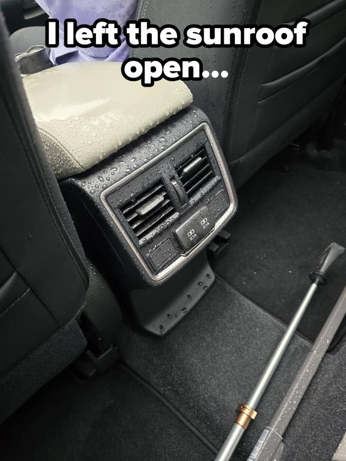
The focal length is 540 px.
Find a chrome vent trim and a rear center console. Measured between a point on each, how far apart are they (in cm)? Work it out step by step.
Chrome vent trim: pixel (152, 163), depth ≈ 67.6 cm
Rear center console: pixel (156, 215), depth ≈ 71.3 cm
Difference in the image plane ≈ 6.3 cm
Depth difference = 71.3 - 67.6 = 3.7 cm
Total distance = √(difference in the image plane² + depth difference²) = √(6.3² + 3.7²) = 7.3 cm
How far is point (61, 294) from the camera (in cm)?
58.6
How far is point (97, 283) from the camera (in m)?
0.722
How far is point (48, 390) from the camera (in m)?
0.853
